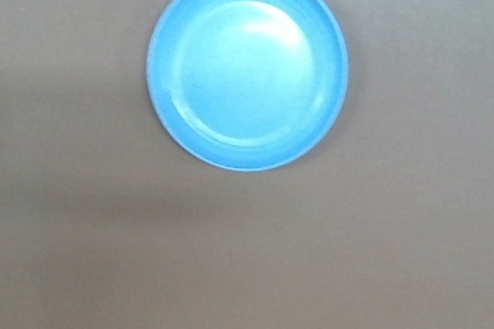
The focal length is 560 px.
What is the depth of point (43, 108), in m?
0.594
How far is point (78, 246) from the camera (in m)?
0.649
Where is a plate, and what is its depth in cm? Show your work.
Position in the image: (247, 58)
Edge pixels: (147, 68), (347, 68)
Span in the image = 347 - 147 = 200 px
Physical span: about 19.9 cm
Distance from the camera = focal length * physical span / span in the image = 560 * 19.9 / 200 = 55.7 cm
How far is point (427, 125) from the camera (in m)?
0.583
